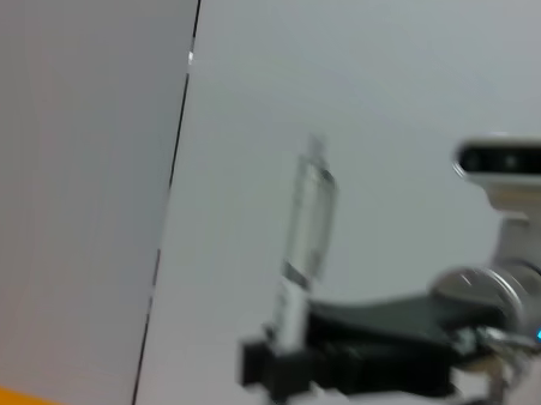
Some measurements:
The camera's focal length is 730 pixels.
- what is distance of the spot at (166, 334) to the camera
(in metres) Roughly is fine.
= 0.85
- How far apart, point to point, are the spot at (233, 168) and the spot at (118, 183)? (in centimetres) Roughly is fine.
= 15
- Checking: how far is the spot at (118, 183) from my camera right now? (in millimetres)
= 730
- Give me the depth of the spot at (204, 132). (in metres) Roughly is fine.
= 0.83
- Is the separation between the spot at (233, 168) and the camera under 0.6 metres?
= no
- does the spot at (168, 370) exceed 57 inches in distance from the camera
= no
